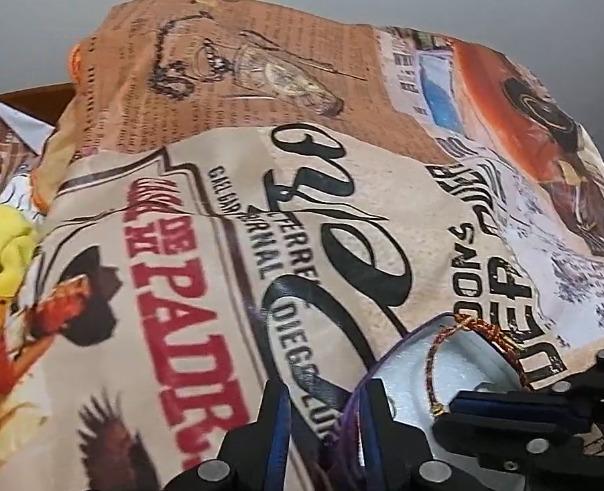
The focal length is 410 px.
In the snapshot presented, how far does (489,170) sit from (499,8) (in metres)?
1.232

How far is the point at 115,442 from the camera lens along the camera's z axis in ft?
0.453

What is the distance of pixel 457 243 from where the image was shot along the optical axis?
24.8cm

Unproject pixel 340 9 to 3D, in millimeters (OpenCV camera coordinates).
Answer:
(107, -746, 1139)

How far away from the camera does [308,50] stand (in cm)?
53.1

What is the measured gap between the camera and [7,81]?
3.402ft

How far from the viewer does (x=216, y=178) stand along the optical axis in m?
0.305

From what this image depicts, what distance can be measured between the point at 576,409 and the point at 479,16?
4.819ft

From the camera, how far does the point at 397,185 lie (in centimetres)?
30.3

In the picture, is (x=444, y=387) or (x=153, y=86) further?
(x=153, y=86)

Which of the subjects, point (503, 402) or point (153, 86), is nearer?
point (503, 402)

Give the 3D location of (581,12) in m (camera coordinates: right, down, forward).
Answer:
(1.054, -0.954, 1.141)

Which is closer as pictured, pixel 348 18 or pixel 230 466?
pixel 230 466

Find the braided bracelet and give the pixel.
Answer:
[431,368]

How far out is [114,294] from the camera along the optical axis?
0.177 meters

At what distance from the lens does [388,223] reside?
0.247m

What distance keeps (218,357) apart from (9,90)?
1432mm

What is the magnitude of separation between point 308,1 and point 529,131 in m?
0.872
